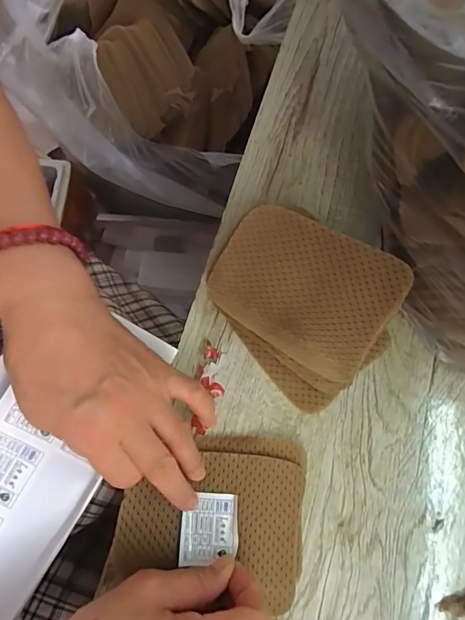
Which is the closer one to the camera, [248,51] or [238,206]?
[238,206]

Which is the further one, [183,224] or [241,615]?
[183,224]

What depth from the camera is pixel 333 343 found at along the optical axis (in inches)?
11.35

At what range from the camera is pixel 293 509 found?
286 mm

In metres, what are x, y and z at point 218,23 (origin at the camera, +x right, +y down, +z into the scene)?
(-0.020, -0.406, 0.589)

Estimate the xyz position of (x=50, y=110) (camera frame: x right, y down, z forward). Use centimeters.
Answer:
(-23.6, -25.8, 53.9)

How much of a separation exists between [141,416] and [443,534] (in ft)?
0.74

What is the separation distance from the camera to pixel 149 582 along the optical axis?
23.4cm

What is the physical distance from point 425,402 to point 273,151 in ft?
0.79

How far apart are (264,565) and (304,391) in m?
0.12

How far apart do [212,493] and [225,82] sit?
0.52 m

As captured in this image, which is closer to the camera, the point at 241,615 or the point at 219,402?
the point at 241,615

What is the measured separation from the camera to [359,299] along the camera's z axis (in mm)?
290

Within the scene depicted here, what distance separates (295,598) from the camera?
0.28 metres

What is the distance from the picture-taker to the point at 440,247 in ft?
0.85

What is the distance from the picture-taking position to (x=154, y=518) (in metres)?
0.28

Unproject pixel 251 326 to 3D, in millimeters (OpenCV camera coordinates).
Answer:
(14, 12, 296)

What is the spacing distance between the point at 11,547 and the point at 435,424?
11.83 inches

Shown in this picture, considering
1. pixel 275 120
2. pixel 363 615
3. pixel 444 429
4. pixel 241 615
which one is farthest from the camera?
pixel 275 120

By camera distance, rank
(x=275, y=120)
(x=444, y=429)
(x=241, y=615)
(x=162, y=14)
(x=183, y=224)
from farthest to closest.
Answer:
(x=183, y=224), (x=162, y=14), (x=275, y=120), (x=444, y=429), (x=241, y=615)

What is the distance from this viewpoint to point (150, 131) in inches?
23.23

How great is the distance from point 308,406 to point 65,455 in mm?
171

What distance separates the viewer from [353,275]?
11.42 inches
